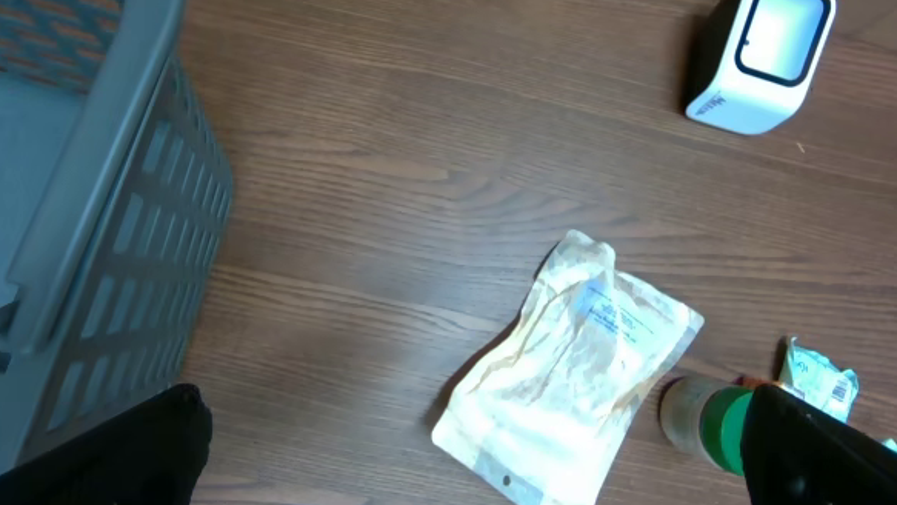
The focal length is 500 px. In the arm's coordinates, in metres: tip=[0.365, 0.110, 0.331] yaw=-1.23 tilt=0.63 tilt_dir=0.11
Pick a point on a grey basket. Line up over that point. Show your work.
Grey basket: pixel (97, 174)
Where the gripper would land: (383, 338)
Gap right in the picture ≈ -0.103 m
Gap up in the picture ≈ 0.061 m
Picture right, in the arm's axes = (cos(yaw), sin(yaw)) = (cos(-1.23), sin(-1.23)) = (0.334, -0.942)
Picture up, in the arm's axes = (-sin(yaw), cos(yaw)) = (0.942, 0.334)
Move = gap right * picture right + gap up * picture up = -0.103 * (0.334, -0.942) + 0.061 * (0.942, 0.334) = (0.023, 0.117) m
Goal = tip + move = (0.365, 0.110) + (0.023, 0.117) = (0.388, 0.227) m
Length of the move = sqrt(0.023^2 + 0.117^2) = 0.119 m
Lined up to begin with (within 0.02 m)? 0.119 >= 0.02, so no
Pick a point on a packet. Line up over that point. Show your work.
Packet: pixel (548, 397)
Where the gripper would land: (383, 338)
Gap right in the picture ≈ 0.136 m
Gap up in the picture ≈ -0.047 m
Picture right, in the arm's axes = (cos(yaw), sin(yaw)) = (cos(-1.23), sin(-1.23)) = (0.334, -0.942)
Picture up, in the arm's axes = (-sin(yaw), cos(yaw)) = (0.942, 0.334)
Move = gap right * picture right + gap up * picture up = 0.136 * (0.334, -0.942) + (-0.047) * (0.942, 0.334) = (0.001, -0.144) m
Goal = tip + move = (0.365, 0.110) + (0.001, -0.144) = (0.366, -0.034) m
Length of the move = sqrt(0.001^2 + (-0.144)^2) = 0.144 m
Lined up to begin with (within 0.02 m)? 0.144 >= 0.02, so no
